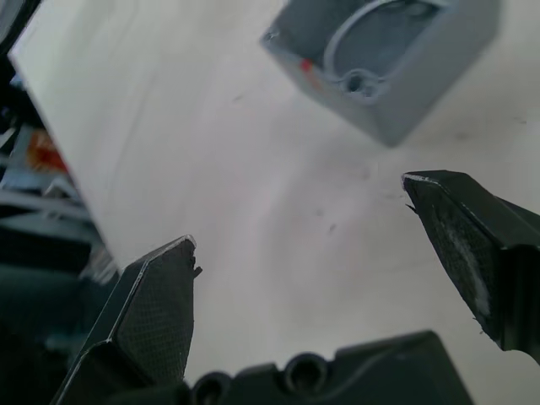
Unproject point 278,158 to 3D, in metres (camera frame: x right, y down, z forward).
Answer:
(0.005, -0.022, 0.172)

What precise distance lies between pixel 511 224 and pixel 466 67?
10.7cm

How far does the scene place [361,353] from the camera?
0.050 meters

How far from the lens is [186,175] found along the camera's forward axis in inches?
7.67

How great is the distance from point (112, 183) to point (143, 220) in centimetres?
4.4

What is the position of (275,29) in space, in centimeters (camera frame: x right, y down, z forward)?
(0.3, -7.4, 14.4)

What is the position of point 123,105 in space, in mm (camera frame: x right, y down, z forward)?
(-108, -71, 245)

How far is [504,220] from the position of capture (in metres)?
0.065

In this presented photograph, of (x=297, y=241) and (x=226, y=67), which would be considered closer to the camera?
(x=297, y=241)

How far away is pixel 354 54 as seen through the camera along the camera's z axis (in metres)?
0.163

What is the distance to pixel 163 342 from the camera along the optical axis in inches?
2.99

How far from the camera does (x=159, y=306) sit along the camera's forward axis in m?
0.079

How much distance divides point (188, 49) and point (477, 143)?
198 mm

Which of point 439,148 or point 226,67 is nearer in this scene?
point 439,148

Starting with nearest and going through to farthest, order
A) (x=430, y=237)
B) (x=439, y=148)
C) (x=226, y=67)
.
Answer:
(x=430, y=237) → (x=439, y=148) → (x=226, y=67)

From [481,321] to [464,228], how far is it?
0.022 m

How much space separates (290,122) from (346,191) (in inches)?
2.02

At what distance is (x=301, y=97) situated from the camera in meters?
0.180

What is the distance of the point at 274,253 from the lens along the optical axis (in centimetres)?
15.3

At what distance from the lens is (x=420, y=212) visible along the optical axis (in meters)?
0.093

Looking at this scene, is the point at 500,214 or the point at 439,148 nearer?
the point at 500,214

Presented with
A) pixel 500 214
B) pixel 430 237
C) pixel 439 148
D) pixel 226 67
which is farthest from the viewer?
pixel 226 67

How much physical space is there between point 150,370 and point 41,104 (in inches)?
12.39
